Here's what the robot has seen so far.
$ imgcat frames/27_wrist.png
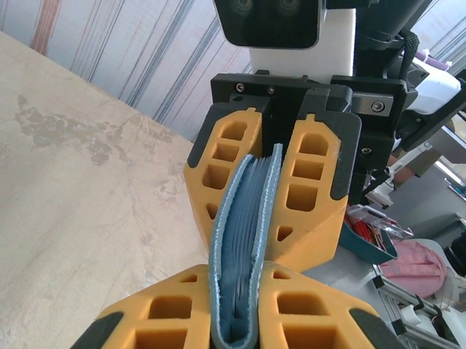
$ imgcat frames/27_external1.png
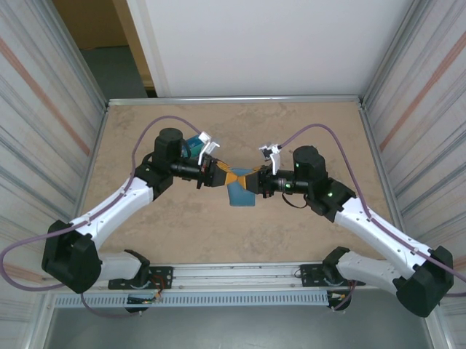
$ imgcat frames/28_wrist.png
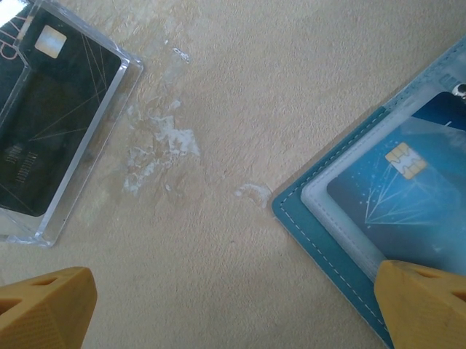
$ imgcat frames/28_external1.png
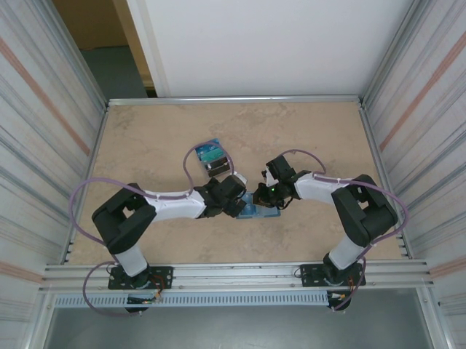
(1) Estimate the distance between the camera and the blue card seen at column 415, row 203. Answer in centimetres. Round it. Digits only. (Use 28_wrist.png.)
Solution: 9
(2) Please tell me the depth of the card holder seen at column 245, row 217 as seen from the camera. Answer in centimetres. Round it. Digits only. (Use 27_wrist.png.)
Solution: 8
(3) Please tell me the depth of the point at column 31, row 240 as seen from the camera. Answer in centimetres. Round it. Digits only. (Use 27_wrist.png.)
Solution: 33
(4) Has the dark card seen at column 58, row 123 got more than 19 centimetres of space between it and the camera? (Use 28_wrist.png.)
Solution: no
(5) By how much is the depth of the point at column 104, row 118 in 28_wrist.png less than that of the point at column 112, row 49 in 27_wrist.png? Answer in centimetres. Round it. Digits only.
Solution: 49
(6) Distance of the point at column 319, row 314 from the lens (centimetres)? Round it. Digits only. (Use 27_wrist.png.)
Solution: 6
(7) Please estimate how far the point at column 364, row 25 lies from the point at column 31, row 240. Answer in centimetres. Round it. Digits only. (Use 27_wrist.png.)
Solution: 39
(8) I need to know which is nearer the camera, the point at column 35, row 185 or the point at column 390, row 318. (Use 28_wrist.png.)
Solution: point at column 390, row 318
